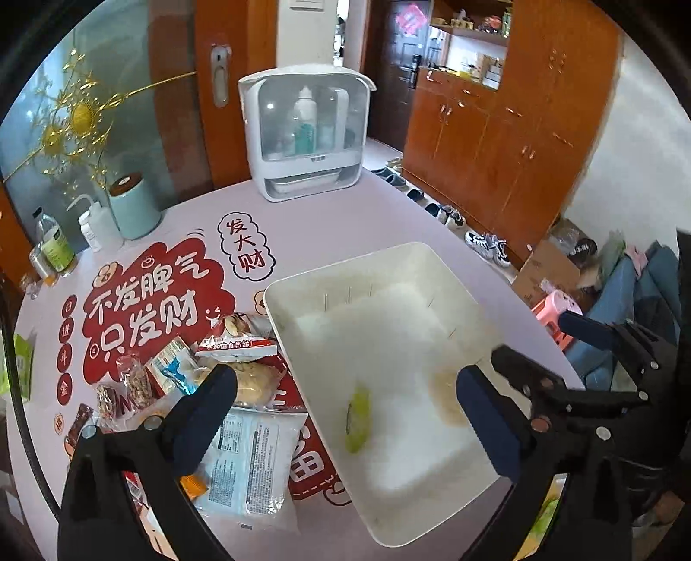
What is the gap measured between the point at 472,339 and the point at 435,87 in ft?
6.430

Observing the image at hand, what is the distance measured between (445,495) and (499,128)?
182.3 centimetres

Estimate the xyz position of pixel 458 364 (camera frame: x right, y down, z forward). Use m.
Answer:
(0.162, 0.103, 0.343)

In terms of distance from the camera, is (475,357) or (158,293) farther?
(158,293)

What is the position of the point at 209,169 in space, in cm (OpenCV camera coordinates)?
(-34.6, -31.7, 57.1)

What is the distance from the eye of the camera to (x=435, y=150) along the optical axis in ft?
5.688

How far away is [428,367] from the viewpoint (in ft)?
1.115

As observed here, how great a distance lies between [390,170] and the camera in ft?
7.374

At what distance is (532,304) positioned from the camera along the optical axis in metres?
1.323

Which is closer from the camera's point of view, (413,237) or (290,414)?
(290,414)

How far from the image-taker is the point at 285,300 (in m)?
0.334

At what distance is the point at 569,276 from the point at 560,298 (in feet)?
0.510

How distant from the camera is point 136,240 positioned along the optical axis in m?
0.462

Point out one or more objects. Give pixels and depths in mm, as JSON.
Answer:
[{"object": "blurred green snack packet", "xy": [359, 419], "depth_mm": 290}, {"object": "teal canister", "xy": [132, 207], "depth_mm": 409}, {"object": "red printed graphic", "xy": [147, 302], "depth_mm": 366}, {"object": "white plastic bin", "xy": [432, 496], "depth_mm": 222}, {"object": "white countertop cabinet", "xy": [307, 134], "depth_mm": 482}]

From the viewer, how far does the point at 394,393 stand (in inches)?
12.39

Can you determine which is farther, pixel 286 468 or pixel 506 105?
pixel 506 105

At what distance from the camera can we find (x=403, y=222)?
0.541m

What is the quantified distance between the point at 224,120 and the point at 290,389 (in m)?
0.599
